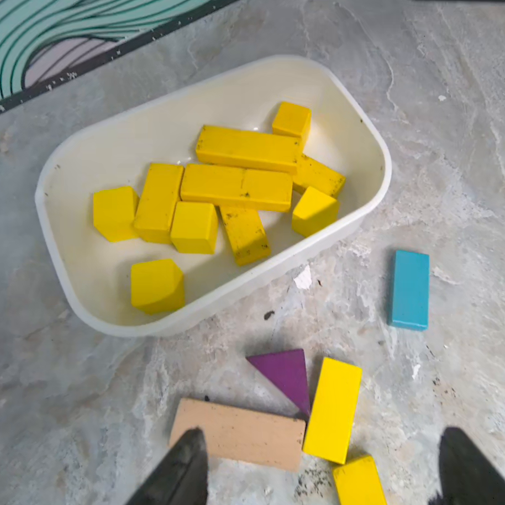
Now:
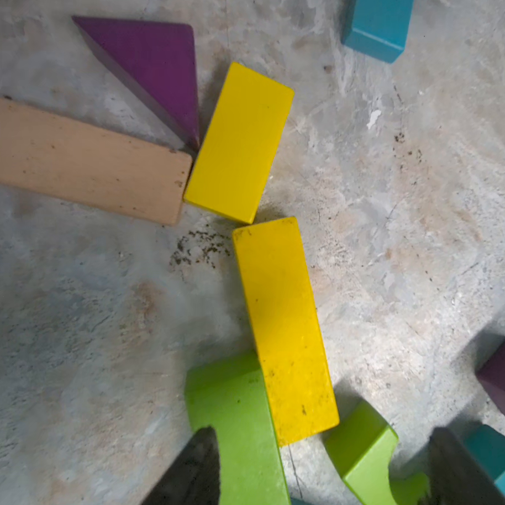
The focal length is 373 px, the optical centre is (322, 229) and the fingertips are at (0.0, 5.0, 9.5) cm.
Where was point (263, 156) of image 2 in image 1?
[347, 415]
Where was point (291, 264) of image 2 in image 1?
[373, 491]
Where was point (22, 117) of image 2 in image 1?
[218, 413]
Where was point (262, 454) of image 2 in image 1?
out of view
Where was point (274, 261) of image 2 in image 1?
[361, 489]
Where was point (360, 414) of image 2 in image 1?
out of view
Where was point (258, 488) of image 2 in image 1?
out of view
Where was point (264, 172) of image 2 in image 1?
[349, 424]
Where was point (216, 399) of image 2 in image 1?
out of view
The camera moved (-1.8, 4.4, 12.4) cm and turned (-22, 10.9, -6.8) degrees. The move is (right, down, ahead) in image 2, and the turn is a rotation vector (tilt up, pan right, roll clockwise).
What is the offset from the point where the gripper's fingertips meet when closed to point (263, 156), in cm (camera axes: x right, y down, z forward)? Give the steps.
Same point in image 1: (347, 415)
Lens distortion: small, but non-square pixels can throw off triangulation
Depth ≈ 16.3 cm
Right of the camera ≈ -2.6 cm
Down from the camera ≈ -3.0 cm
Offset = (right, down, depth) - fingertips = (-2.6, -3.0, 16.3) - (0.0, 5.0, 9.5) = (-2.6, -8.0, 6.8) cm
Between the fingers? no
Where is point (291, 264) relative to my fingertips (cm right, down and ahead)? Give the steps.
Same point in image 1: (373, 491)
Lens distortion: small, but non-square pixels can throw off triangulation
Depth ≈ 16.4 cm
Right of the camera = (x - centre x) * depth / focal length = (291 - 322) * 16.4 / 373 = -1.4 cm
Down from the camera = (y - centre y) * depth / focal length = (264 - 229) * 16.4 / 373 = 1.5 cm
Offset = (right, down, depth) - fingertips = (-1.4, 1.5, 16.4) - (0.0, 5.0, 9.5) = (-1.4, -3.5, 6.9) cm
Between the fingers? no
